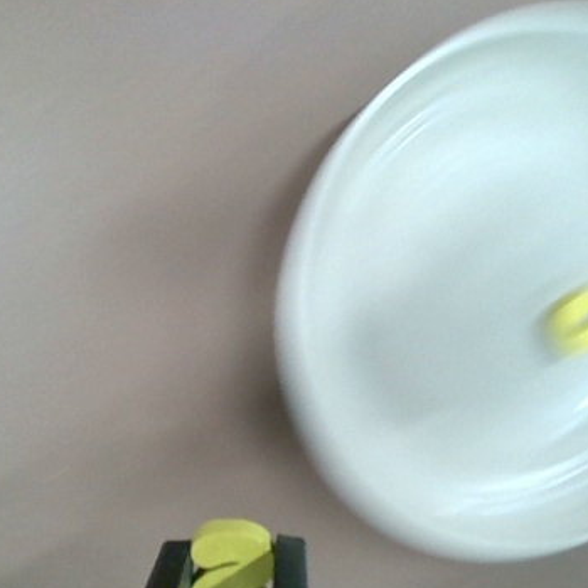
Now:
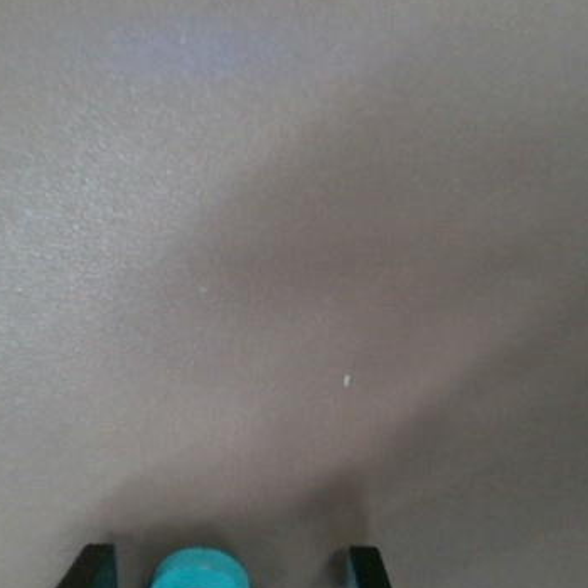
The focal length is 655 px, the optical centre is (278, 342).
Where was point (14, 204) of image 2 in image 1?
out of view
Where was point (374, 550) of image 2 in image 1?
on the gripper
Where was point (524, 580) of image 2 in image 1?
out of view
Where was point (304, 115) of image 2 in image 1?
out of view
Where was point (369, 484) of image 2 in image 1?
out of view
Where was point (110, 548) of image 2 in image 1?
on the gripper
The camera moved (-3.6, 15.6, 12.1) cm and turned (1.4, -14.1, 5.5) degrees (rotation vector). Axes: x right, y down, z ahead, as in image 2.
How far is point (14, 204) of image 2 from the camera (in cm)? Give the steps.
Match in image 1: out of view, so can't triangulate
Depth: about 14.6 cm
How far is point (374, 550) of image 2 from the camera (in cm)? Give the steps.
Match in image 1: it moves with the camera, so can't triangulate
Depth: about 14.9 cm
